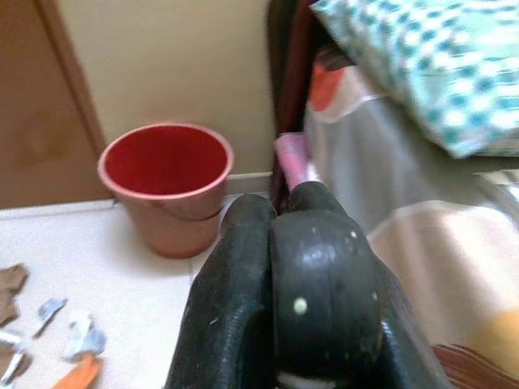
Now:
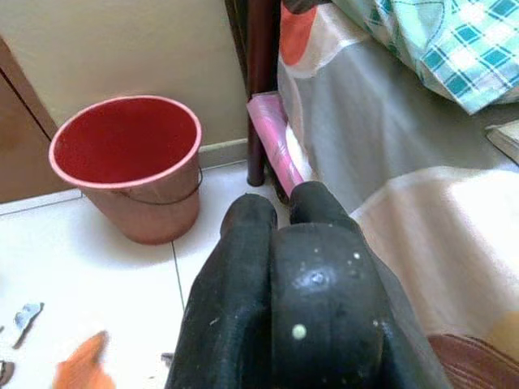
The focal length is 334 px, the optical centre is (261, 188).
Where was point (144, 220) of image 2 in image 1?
[170, 234]
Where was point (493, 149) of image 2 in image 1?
[477, 190]
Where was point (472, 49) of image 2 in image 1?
[461, 113]
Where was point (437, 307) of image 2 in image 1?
[427, 320]
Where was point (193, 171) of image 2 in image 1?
[219, 195]
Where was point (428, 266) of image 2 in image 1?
[422, 283]
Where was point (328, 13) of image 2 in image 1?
[354, 73]
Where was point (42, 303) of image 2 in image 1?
[66, 299]
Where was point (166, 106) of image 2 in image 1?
[204, 136]
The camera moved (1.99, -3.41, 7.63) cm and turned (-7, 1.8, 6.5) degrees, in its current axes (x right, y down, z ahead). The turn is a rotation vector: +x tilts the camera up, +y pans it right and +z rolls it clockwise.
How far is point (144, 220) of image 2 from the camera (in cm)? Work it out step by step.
Match in image 1: (170, 234)
Lens distortion: small
Corrected for the turn = (170, 234) rotated by (7, -1.8, -6.5) degrees = (163, 204)
Shift in x = 163 - 144 = 19 px
Pixels from centre = 163 - 261 = -98 px
Depth = (focal length * move right - pixels from centre * move ahead) / shift = (334 * 1.99 - (-98) * 7.63) / 19 = (664.66 - (-747.74)) / 19 = 1412.4 / 19 = 74.3 cm
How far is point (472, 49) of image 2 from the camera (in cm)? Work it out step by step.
Match in image 1: (461, 113)
Lens distortion: small
Corrected for the turn = (461, 113) rotated by (7, -1.8, -6.5) degrees = (442, 48)
Shift in x = 442 - 472 = -30 px
Pixels from centre = 442 - 261 = 181 px
Depth = (focal length * move right - pixels from centre * move ahead) / shift = (334 * 1.99 - 181 * 7.63) / (-30) = (664.66 - 1381.03) / (-30) = -716.37 / (-30) = 23.9 cm
